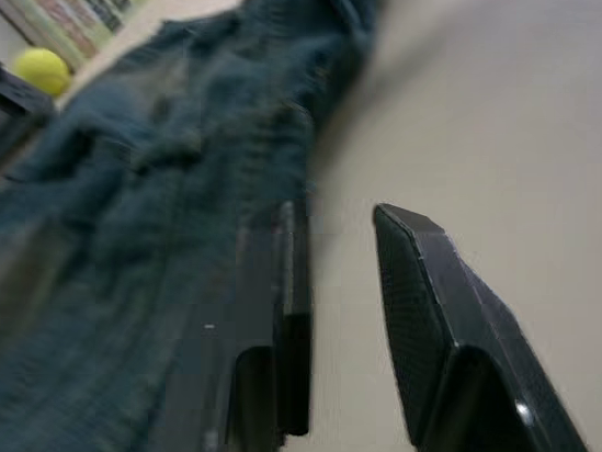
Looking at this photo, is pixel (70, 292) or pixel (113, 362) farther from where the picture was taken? Pixel (70, 292).
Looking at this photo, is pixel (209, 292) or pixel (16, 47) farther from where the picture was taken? Pixel (16, 47).
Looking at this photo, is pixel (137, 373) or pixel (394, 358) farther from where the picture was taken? Pixel (137, 373).
